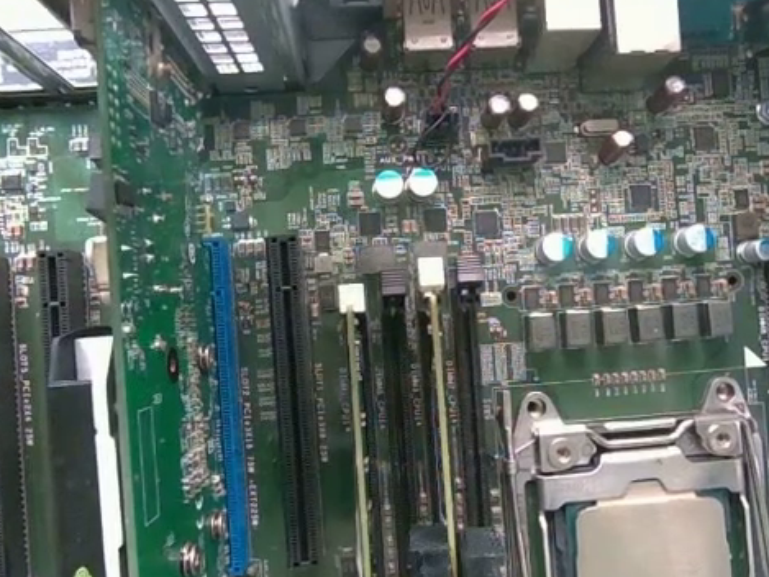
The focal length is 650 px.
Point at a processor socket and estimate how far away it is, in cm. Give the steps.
Location: (648, 512)
Endpoints: (577, 554), (730, 554)
Size in the image = 730 − 577 = 153 px
Physical size ≈ 4.4 cm
Distance = focal length × physical size / size in the image = 650 × 4.4 / 153 = 18.7 cm
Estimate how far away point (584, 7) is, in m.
0.163
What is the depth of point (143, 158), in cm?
12.8
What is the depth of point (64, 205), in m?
0.181
